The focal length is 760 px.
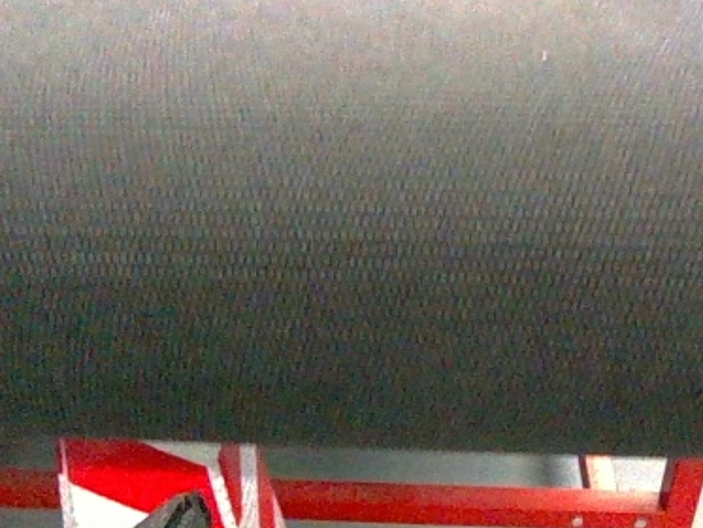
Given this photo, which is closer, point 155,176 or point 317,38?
point 155,176

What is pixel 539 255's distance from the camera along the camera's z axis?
0.458ft

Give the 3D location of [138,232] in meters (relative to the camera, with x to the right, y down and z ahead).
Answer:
(-0.040, -0.005, 0.151)

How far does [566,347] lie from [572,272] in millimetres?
15

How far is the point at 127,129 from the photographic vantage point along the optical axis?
0.536ft

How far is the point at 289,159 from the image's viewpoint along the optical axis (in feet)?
0.507

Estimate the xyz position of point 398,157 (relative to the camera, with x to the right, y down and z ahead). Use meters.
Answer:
(0.010, -0.021, 0.151)

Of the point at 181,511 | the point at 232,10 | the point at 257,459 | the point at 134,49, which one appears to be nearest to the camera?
the point at 181,511

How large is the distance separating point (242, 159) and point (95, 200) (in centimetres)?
2.9

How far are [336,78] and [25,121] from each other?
0.064m

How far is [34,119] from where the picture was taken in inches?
6.61

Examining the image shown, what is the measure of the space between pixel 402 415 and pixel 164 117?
78 millimetres

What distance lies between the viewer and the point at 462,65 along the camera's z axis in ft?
0.574

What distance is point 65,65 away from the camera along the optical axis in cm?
18.6

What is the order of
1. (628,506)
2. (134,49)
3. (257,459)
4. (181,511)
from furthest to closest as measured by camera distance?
(628,506)
(257,459)
(134,49)
(181,511)

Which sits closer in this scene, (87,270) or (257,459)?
(87,270)

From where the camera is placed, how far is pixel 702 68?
0.551 feet

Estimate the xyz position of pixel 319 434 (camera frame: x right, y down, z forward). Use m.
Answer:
(-0.007, 0.036, 0.158)

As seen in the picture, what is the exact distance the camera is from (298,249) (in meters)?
0.146

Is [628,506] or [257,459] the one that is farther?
[628,506]

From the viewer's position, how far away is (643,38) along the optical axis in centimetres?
19.0

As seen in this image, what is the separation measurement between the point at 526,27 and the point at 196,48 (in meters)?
0.084
